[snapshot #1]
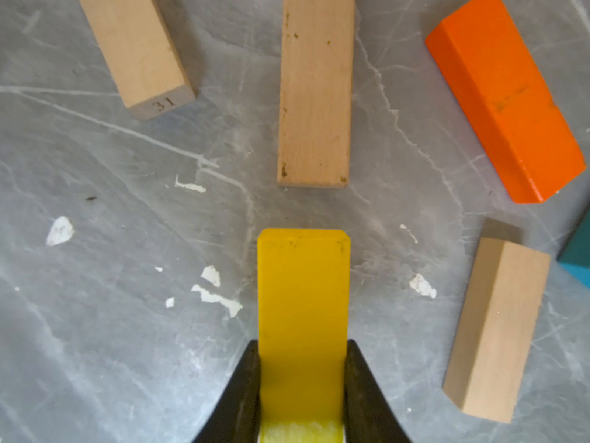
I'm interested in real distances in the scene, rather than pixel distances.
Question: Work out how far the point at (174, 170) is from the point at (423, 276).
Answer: 0.127 meters.

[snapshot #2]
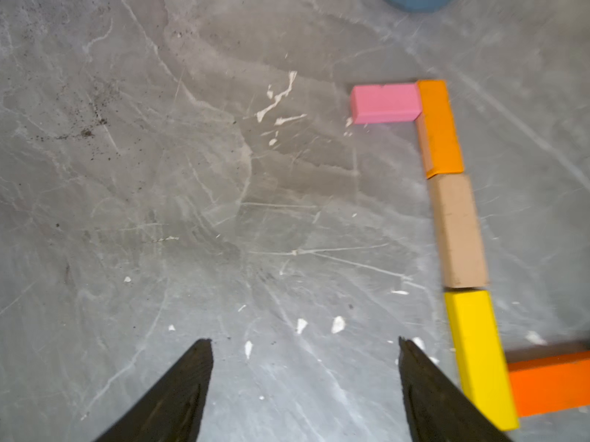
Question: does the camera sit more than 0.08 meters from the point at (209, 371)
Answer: Yes.

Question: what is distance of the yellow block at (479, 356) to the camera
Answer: 0.186 meters.

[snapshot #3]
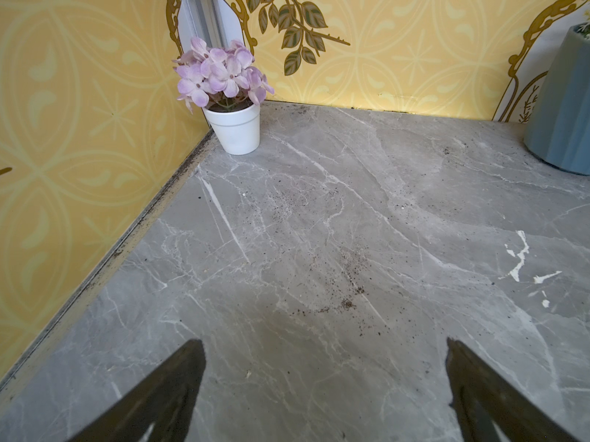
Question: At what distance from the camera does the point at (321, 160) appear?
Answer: 0.317 meters.

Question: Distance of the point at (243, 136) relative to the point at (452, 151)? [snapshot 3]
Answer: 0.275 meters.

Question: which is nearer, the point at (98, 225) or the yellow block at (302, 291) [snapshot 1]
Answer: The yellow block at (302, 291).

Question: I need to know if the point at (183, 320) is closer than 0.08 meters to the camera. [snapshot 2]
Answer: No.

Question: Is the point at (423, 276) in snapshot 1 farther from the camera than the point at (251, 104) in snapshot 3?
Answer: No.

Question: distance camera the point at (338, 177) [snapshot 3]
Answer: 0.295 meters.

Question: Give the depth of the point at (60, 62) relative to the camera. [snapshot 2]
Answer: 0.226 meters.

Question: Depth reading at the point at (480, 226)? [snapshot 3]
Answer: 0.233 meters.

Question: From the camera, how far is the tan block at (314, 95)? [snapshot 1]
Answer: 0.099 meters.

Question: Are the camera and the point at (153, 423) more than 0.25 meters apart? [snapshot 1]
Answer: No.

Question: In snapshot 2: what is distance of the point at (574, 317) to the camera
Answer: 0.208 meters.

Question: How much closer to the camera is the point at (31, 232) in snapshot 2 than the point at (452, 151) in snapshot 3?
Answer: 0.111 meters.

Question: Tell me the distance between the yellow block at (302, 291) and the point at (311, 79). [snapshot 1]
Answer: 0.077 meters.

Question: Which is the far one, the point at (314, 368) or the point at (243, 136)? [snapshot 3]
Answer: The point at (243, 136).

